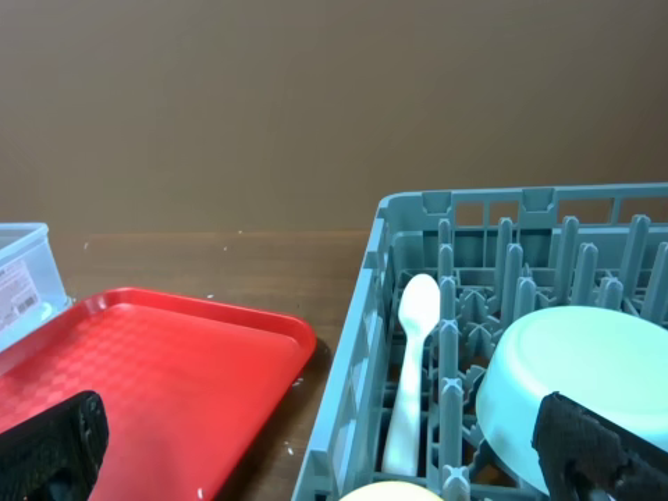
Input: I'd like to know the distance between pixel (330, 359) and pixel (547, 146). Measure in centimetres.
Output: Approximately 37.4 centimetres.
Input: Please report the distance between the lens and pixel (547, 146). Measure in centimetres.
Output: Close to 54.8 centimetres.
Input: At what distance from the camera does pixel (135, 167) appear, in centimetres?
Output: 68.0 centimetres, roughly.
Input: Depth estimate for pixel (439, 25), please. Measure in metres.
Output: Its depth is about 0.515 metres.
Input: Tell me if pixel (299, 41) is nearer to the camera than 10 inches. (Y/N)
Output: N.
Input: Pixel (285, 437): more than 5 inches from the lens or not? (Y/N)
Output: Y.
